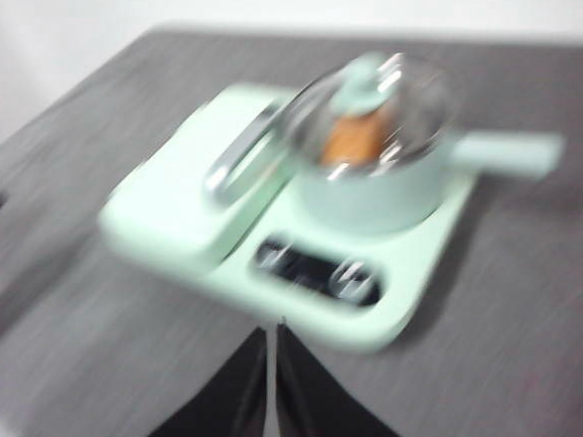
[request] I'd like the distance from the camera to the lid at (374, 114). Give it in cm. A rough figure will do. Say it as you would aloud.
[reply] Forty-one centimetres
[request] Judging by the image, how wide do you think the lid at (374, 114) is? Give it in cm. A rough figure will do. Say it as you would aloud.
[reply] Ten centimetres
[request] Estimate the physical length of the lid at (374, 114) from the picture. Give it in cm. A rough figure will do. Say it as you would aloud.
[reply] Sixteen centimetres
